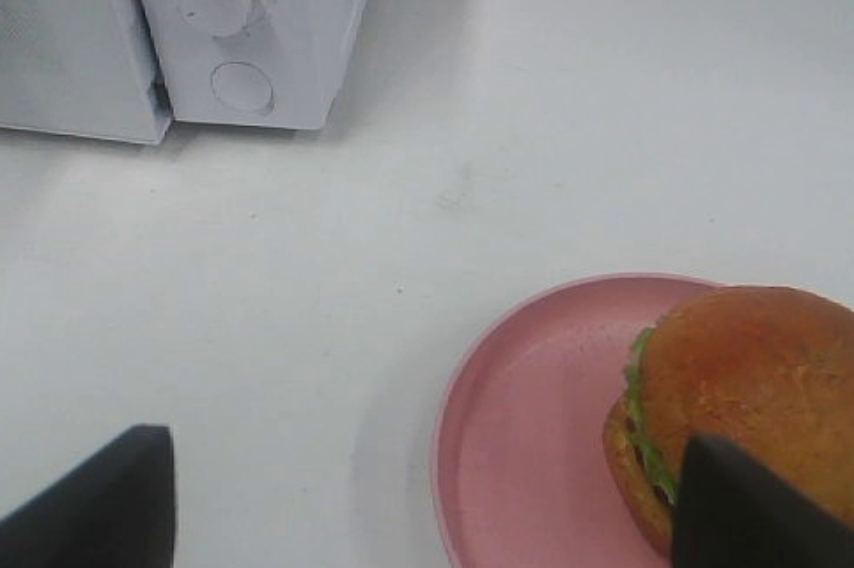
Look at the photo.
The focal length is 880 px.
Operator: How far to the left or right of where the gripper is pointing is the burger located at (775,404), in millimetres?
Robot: 116mm to the right
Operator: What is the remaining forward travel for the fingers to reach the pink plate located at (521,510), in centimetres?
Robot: about 20.4cm
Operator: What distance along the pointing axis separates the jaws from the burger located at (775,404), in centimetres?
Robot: about 15.4cm
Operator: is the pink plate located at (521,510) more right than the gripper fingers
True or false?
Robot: true
